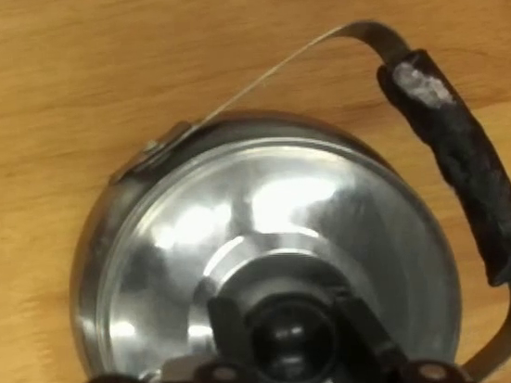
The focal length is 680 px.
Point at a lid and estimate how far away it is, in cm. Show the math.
Position in the image: (273, 214)
Opposite edges: (79, 256), (441, 232)
Size in pixels = sqrt((441 - 79)^2 + (256 - 232)^2) = 363 px
Physical size ≈ 9.6 cm
Distance = focal length * physical size / size in pixels = 680 * 9.6 / 363 = 18.0 cm
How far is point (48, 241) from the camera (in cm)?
25.0
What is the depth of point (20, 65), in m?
0.239
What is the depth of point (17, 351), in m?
0.256
